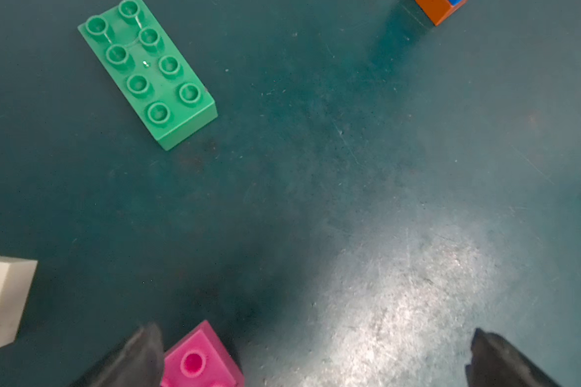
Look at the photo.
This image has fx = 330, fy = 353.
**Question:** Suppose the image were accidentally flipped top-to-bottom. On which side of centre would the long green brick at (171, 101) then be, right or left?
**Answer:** left

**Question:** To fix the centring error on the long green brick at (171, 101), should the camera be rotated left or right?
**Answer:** left

